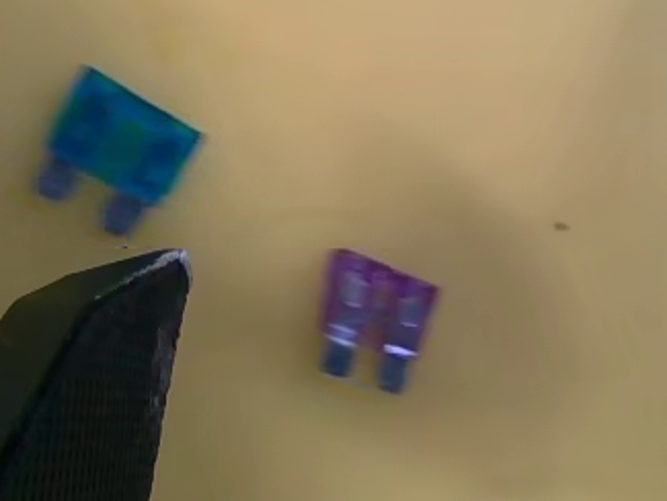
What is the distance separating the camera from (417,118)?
140mm

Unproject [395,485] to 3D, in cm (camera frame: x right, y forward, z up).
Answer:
(0.9, 11.7, -3.4)

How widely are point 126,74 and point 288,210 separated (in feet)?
0.101

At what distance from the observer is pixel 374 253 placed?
12.8 centimetres

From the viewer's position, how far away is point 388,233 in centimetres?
13.0

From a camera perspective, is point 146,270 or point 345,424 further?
point 345,424

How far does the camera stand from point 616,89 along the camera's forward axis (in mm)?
168

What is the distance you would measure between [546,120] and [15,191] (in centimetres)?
9.8

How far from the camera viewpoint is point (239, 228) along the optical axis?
0.389 feet

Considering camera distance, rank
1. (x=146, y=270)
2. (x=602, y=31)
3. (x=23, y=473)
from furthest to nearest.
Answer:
(x=602, y=31) > (x=146, y=270) > (x=23, y=473)

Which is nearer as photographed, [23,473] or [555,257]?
[23,473]

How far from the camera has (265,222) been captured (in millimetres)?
121

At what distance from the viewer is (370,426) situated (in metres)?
0.118

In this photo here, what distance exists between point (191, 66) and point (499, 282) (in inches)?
2.43

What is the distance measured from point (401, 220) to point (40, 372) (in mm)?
75

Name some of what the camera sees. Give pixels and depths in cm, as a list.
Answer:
- blue fuse [118,144]: 10.7 cm
- purple fuse [380,315]: 12.2 cm

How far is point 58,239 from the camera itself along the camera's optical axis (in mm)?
106

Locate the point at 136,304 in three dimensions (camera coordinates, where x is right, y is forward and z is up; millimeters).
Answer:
(-20, 84, -5)
